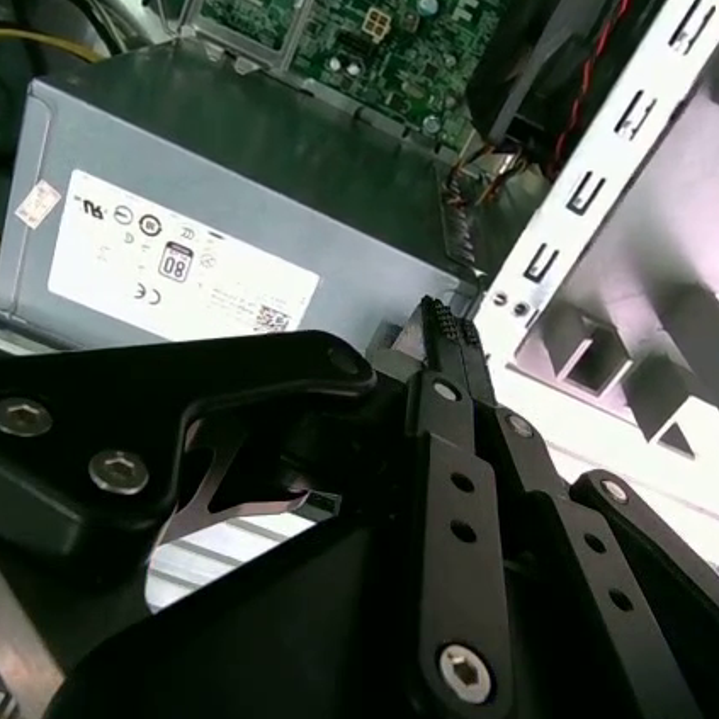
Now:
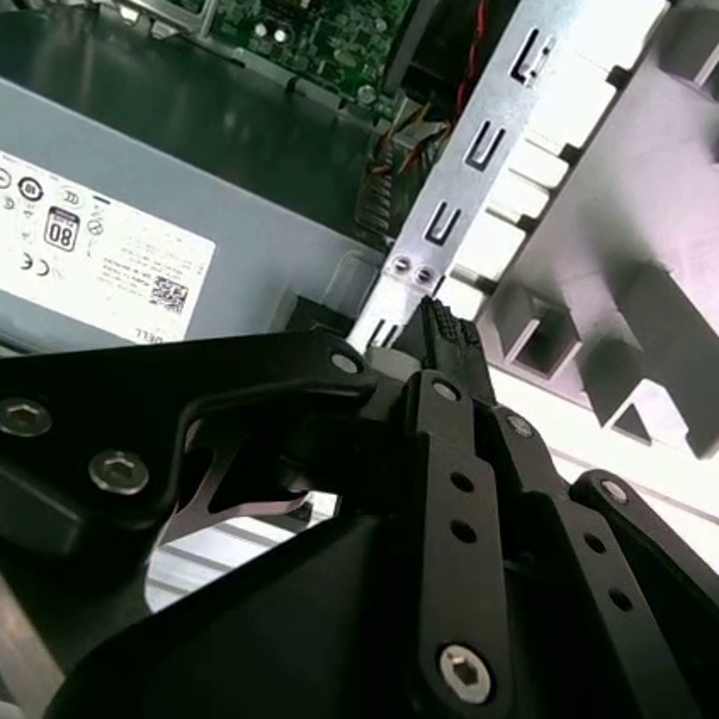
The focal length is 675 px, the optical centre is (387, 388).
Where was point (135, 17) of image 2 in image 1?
[219, 54]
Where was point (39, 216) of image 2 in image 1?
[156, 250]
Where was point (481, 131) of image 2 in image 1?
[583, 180]
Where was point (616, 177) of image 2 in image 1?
[665, 203]
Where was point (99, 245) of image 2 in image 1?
[210, 277]
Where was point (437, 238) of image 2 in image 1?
[534, 276]
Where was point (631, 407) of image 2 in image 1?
[675, 422]
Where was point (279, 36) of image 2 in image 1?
[352, 70]
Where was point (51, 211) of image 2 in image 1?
[168, 245]
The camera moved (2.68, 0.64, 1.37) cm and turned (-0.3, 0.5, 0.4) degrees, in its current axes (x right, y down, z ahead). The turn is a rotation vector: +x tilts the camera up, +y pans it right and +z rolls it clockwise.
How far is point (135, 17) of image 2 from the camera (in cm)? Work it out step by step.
Match in image 1: (219, 54)
Lens distortion: small
Corrected for the turn = (219, 54) rotated by (0.3, -0.5, -0.4) degrees = (210, 50)
Parallax in x = 210 - 135 = 75 px
Pixels from centre = 210 - 387 = -177 px
Depth = (focal length * move right - pixels from centre * move ahead) / parallax = (675 * 2.68 - (-177) * 1.37) / 75 = (1809 - (-242.49)) / 75 = 2051.49 / 75 = 27.4 cm
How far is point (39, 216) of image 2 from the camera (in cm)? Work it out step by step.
Match in image 1: (156, 250)
Lens distortion: small
Corrected for the turn = (156, 250) rotated by (0.3, -0.5, -0.4) degrees = (148, 248)
Parallax in x = 148 - 39 = 109 px
Pixels from centre = 148 - 387 = -239 px
Depth = (focal length * move right - pixels from centre * move ahead) / parallax = (675 * 2.68 - (-239) * 1.37) / 109 = (1809 - (-327.43)) / 109 = 2136.43 / 109 = 19.6 cm
